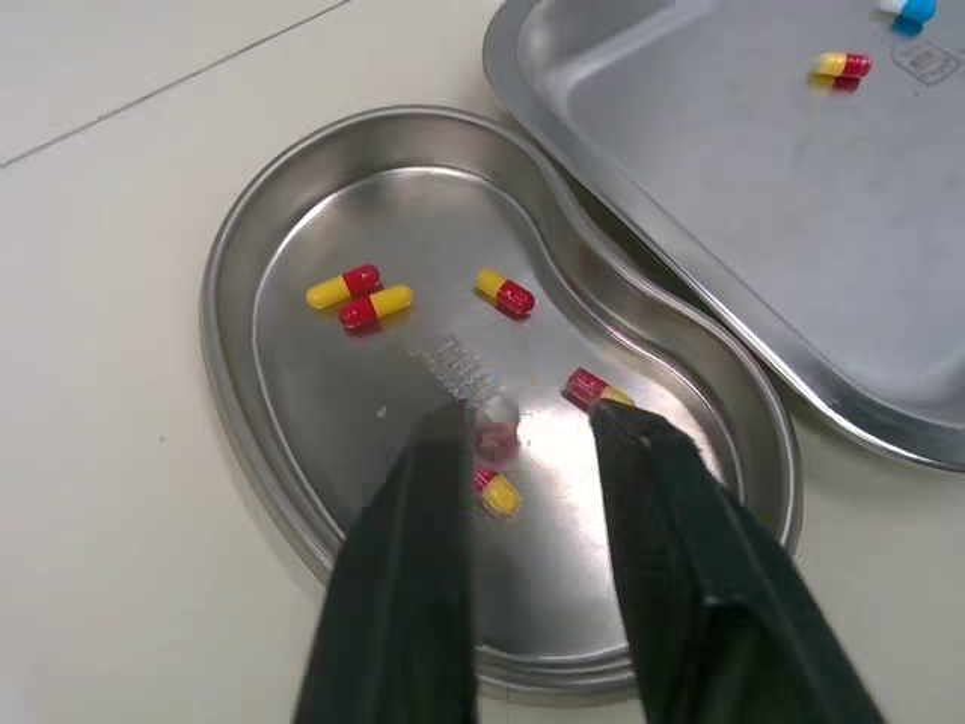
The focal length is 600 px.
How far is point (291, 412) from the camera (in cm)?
16.6
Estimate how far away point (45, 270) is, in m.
0.190
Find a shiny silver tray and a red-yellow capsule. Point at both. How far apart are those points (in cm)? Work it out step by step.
Shiny silver tray: pixel (802, 204), depth ≈ 19.7 cm
Red-yellow capsule: pixel (510, 297), depth ≈ 17.8 cm
Gap across the image ≈ 10.4 cm
Depth gap = 19.7 - 17.8 = 1.9 cm
Distance = sqrt(gap across the image^2 + depth gap^2) = sqrt(10.4^2 + 1.9^2) = 10.6 cm
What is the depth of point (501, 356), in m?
0.174
